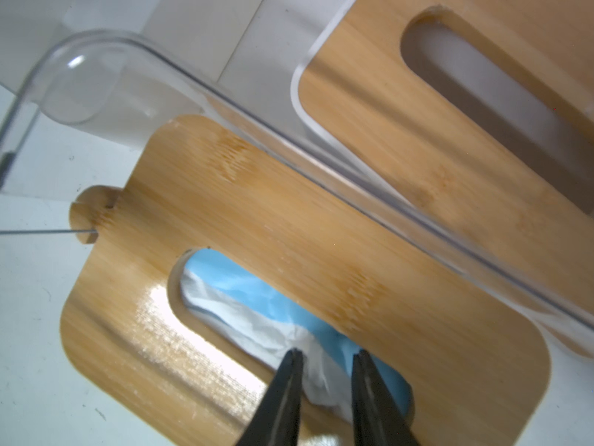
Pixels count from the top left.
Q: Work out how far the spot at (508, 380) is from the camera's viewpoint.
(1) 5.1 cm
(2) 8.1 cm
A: 2
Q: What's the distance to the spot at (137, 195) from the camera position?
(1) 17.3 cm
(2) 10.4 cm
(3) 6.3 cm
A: 2
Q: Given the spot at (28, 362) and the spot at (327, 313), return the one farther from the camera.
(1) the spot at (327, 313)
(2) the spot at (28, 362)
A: 2
